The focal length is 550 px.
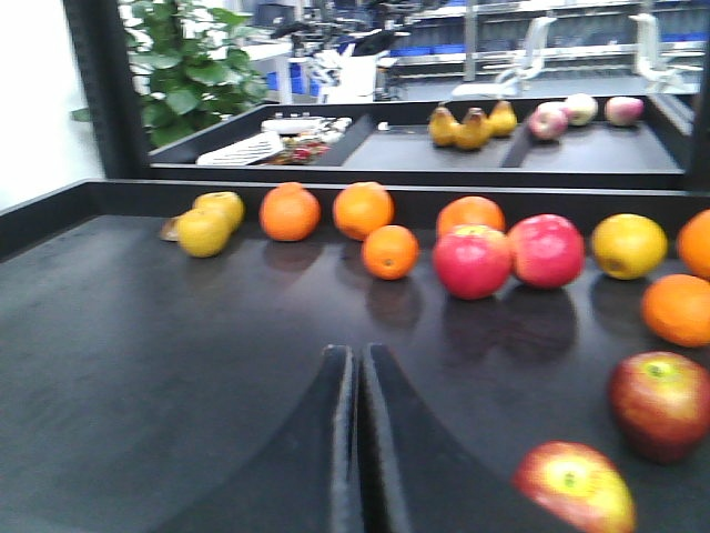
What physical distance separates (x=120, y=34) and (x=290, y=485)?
3.822 feet

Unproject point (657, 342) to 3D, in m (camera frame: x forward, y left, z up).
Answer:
(0.576, -0.316, -0.094)

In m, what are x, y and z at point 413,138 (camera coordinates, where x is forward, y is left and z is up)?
(1.509, -0.167, 0.309)

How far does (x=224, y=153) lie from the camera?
1.400 metres

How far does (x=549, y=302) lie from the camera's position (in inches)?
26.36

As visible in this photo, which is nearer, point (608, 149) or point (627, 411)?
point (627, 411)

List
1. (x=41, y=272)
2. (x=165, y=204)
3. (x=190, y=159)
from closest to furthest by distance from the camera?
(x=41, y=272)
(x=165, y=204)
(x=190, y=159)

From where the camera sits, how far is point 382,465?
74 mm

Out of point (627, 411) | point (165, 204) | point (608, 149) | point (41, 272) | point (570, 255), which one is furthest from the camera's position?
point (608, 149)

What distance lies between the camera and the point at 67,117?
250.5 centimetres

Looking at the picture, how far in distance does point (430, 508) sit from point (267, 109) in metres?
1.785

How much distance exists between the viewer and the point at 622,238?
67.3 cm

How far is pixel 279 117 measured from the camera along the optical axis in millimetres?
1595

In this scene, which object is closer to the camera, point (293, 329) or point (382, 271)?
point (293, 329)

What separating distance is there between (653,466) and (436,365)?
0.681 ft

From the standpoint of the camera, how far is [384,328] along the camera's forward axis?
2.115 ft

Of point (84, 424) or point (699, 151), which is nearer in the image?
point (84, 424)

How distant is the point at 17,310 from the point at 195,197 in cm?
37.1

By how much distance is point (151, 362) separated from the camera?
61.2 centimetres

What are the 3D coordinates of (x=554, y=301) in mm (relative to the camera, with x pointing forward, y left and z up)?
(671, -245, -61)

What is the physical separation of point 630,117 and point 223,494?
5.066 feet

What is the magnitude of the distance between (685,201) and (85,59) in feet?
3.386

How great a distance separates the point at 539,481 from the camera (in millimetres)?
334
